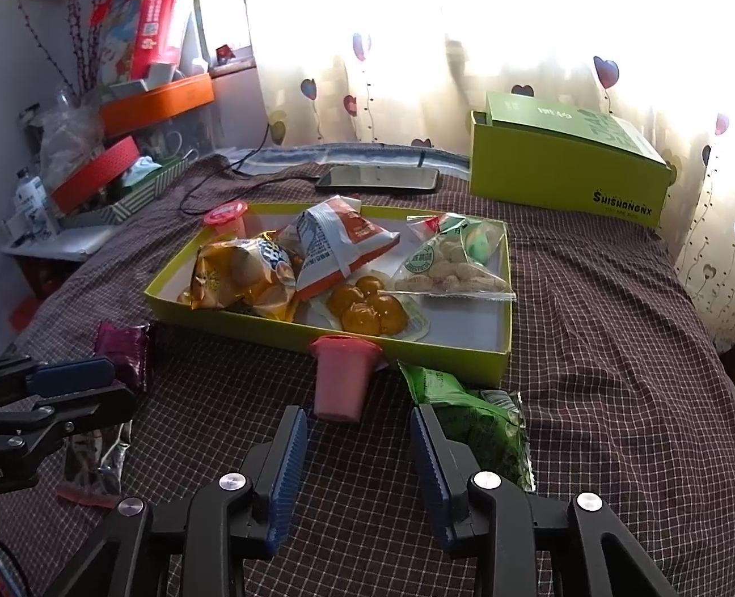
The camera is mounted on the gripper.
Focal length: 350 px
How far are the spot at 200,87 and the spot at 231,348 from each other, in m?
0.73
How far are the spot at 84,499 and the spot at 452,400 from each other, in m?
0.24
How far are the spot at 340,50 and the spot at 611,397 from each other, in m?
0.71
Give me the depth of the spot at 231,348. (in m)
0.24
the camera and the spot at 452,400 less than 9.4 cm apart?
No
